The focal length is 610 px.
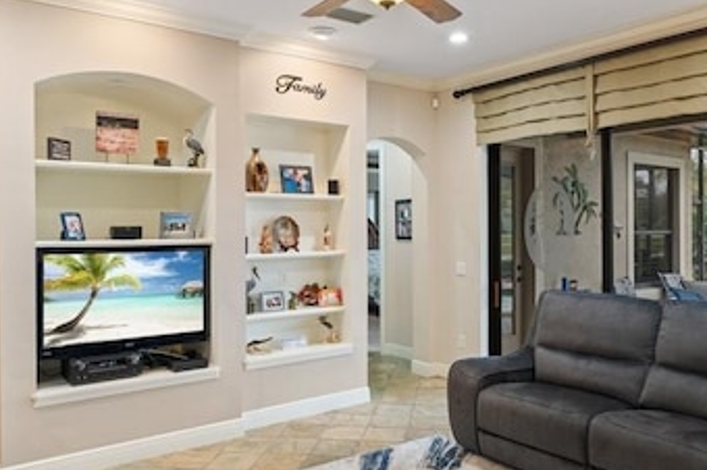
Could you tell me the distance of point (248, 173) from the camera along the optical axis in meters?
4.90

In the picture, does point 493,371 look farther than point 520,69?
No

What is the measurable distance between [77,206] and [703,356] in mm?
4057

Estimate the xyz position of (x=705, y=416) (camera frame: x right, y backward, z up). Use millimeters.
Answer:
(1821, -3058, -938)

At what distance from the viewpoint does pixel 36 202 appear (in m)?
4.15

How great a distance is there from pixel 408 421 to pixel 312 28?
309 cm

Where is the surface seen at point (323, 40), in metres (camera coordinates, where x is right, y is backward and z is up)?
(-0.23, -4.83, 1.53)

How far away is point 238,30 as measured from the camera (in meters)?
4.49

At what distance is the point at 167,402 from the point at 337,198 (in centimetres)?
209

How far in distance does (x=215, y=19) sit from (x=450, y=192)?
290 centimetres

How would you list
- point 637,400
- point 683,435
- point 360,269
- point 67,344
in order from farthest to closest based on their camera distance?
1. point 360,269
2. point 67,344
3. point 637,400
4. point 683,435

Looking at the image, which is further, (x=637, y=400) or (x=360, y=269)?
(x=360, y=269)

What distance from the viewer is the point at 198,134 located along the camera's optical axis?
15.1 feet

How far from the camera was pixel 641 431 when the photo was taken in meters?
2.94

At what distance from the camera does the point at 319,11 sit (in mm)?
3191

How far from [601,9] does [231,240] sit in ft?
10.0

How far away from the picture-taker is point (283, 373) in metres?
4.94

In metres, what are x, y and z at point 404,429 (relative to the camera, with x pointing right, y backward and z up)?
(0.39, -4.59, -1.47)

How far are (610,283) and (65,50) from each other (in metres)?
4.35

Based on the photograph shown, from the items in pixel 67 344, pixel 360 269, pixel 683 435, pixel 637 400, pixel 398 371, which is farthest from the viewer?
pixel 398 371

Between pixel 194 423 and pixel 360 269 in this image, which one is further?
pixel 360 269

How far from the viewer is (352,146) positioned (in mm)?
5251

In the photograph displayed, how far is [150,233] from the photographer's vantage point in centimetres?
467
